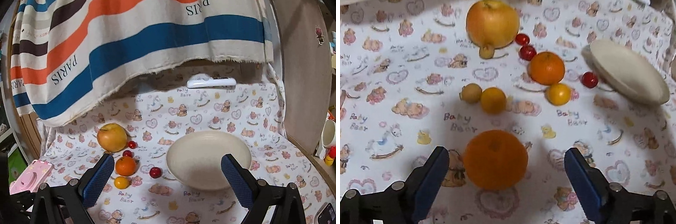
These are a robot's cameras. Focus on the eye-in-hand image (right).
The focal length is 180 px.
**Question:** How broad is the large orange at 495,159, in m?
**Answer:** Approximately 0.049 meters.

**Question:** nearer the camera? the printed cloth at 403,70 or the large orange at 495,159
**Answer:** The large orange is closer.

